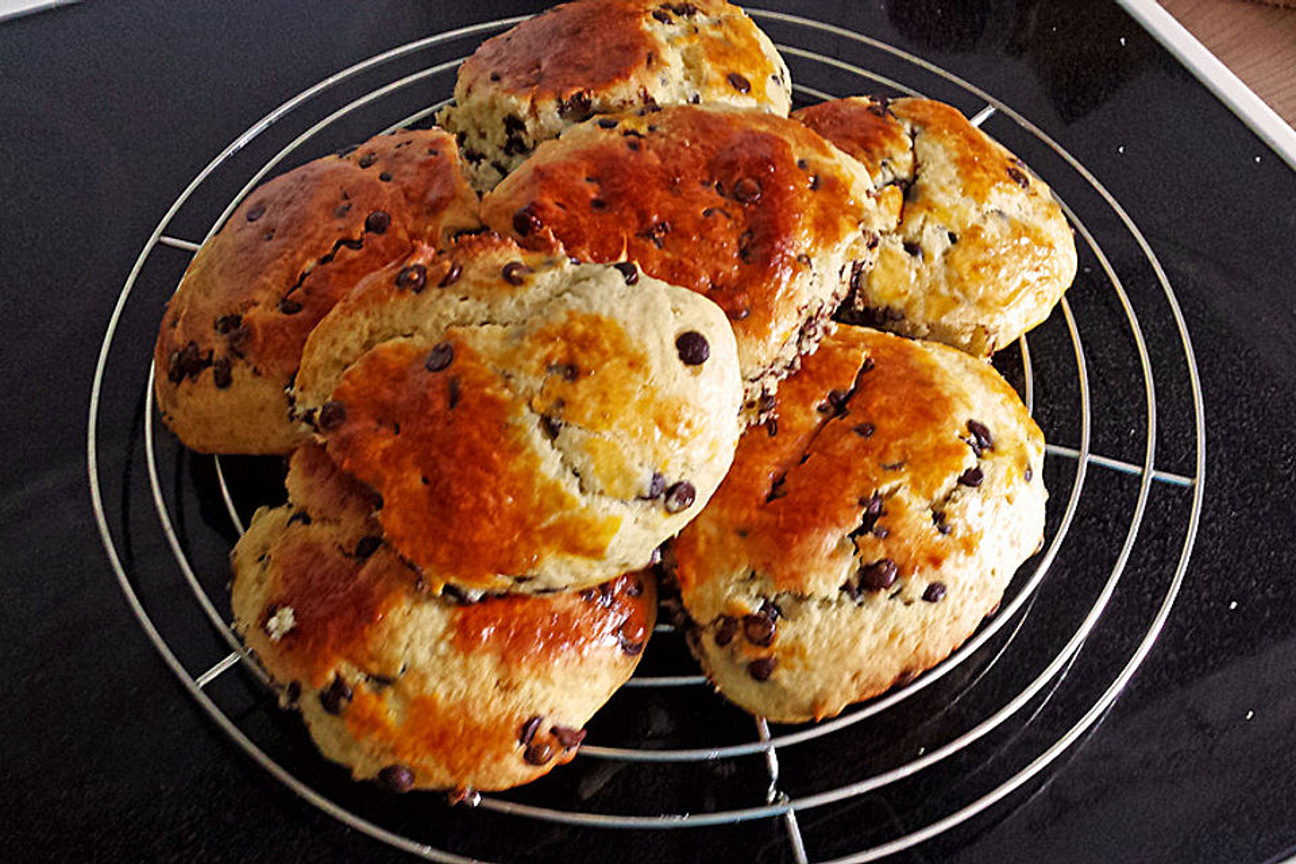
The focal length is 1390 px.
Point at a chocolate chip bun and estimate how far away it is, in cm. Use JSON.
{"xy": [524, 413], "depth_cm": 34.3}
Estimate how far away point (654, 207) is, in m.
0.386
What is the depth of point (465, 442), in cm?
34.2
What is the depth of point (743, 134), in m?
0.400
